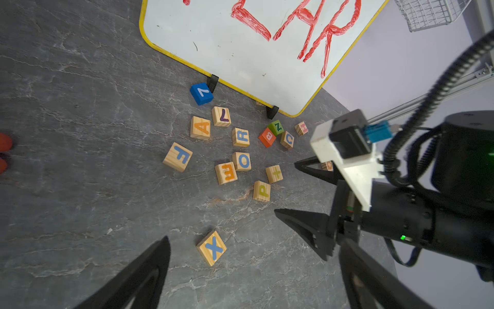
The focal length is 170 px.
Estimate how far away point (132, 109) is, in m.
0.249
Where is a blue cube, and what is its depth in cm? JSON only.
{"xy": [199, 90], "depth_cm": 31.0}
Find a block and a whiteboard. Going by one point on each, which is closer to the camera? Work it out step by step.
Block: at (211, 247), depth ≈ 24.2 cm
Whiteboard: at (193, 30), depth ≈ 27.7 cm
Comparison: 24.2 < 27.7
Closer: block
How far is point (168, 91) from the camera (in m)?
0.290
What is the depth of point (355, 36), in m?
0.344
